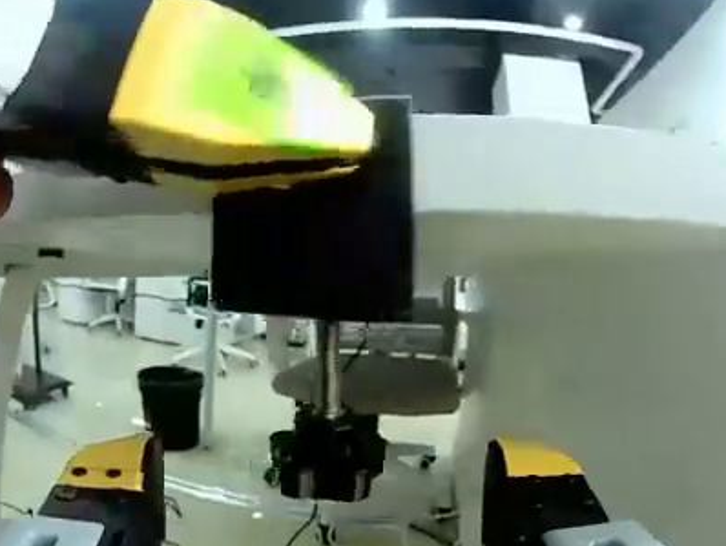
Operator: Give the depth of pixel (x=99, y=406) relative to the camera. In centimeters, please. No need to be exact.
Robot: 145
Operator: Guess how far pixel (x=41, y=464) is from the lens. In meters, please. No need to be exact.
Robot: 0.83
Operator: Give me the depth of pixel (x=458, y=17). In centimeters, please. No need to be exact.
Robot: 267
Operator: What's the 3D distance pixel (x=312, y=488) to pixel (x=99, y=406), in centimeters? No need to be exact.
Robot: 193
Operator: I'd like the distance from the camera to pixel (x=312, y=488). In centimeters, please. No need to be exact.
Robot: 10
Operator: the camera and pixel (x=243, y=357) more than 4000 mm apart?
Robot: no
